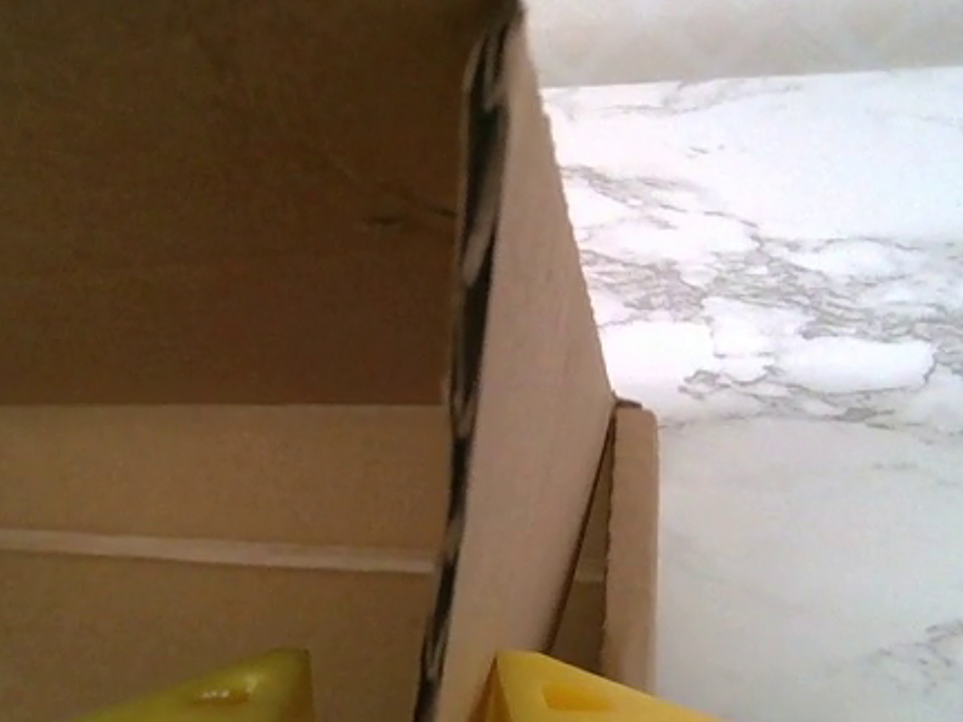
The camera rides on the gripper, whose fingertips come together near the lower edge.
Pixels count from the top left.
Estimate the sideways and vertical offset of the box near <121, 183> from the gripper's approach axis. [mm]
36 mm left, 45 mm up.
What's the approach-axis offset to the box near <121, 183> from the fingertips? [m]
0.043 m.
